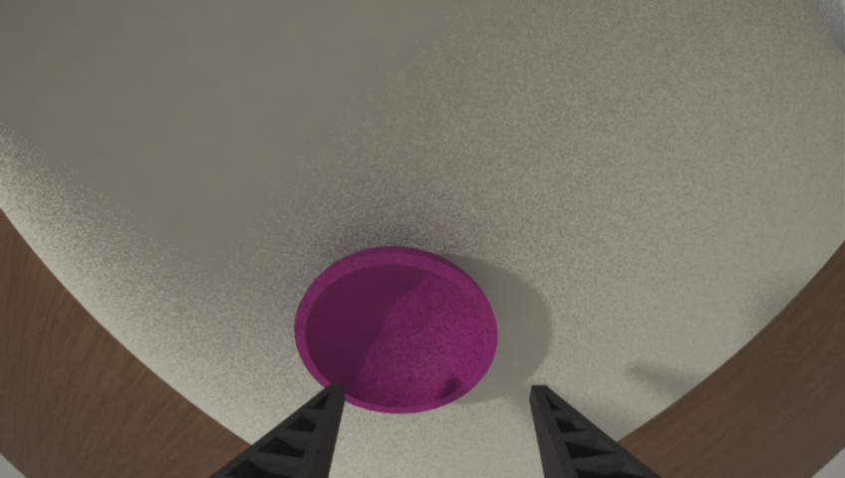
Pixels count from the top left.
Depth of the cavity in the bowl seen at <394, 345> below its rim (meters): 0.025
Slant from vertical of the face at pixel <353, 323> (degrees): 61
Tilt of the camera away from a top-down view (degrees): 24
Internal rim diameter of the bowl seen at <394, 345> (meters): 0.073
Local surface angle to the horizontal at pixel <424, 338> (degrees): 28
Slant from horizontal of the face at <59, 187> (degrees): 0
